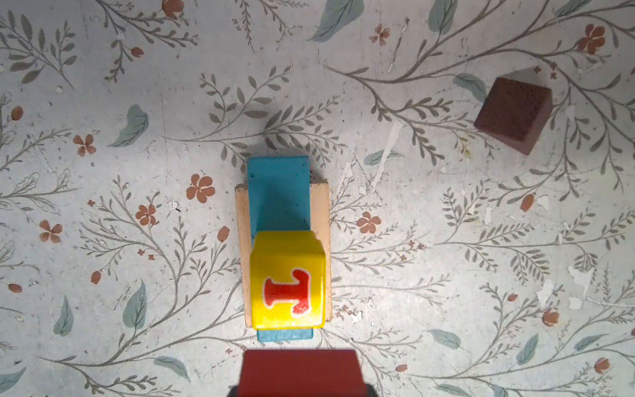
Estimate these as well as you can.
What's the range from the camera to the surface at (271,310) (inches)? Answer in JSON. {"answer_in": 5.1}
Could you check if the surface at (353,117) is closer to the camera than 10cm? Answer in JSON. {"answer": false}
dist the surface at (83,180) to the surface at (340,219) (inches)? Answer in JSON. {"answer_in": 6.1}
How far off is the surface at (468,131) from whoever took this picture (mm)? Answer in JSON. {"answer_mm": 213}
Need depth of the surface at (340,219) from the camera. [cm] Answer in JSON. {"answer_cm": 21.4}
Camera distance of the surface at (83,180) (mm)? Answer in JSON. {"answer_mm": 194}
